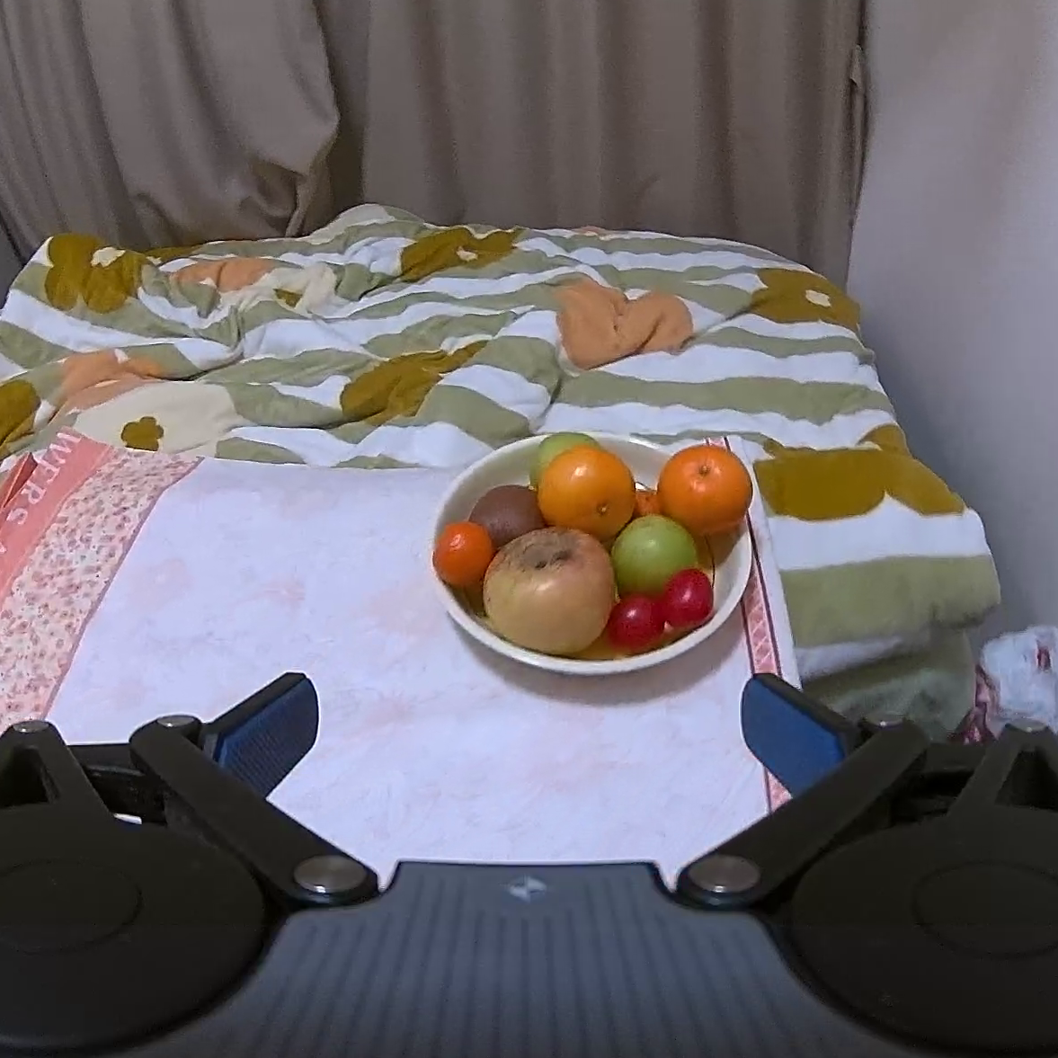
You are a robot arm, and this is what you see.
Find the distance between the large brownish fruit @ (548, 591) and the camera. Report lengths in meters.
0.34 m.

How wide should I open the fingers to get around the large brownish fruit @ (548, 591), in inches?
3 in.

